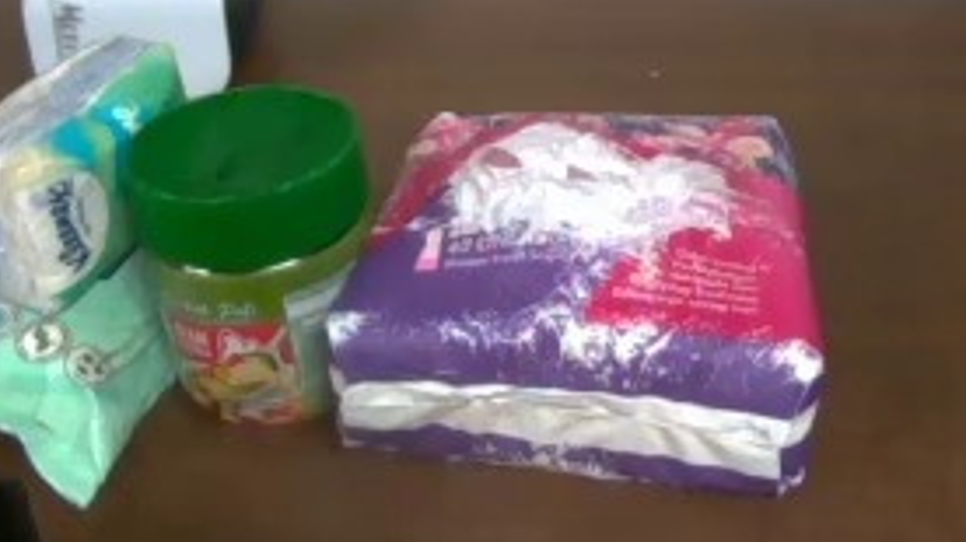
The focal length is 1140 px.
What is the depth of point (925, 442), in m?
0.33
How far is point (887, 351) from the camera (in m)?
0.37
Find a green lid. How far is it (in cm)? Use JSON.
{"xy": [246, 173], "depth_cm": 31.0}
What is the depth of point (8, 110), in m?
0.32
